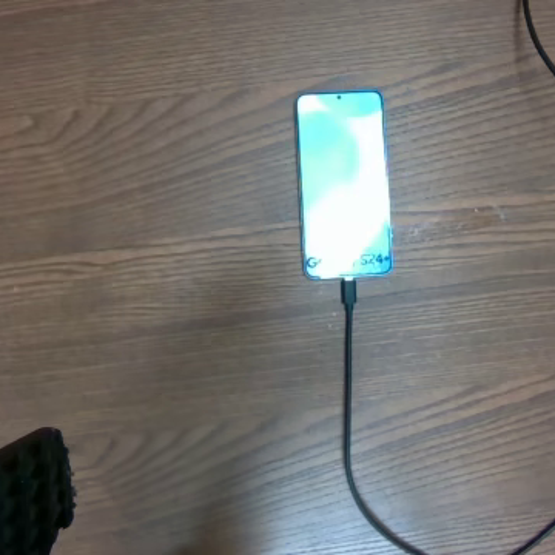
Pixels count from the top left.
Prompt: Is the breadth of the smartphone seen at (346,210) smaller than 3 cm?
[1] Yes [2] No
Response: 2

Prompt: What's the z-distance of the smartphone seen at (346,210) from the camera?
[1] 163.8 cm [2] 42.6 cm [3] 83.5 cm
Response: 2

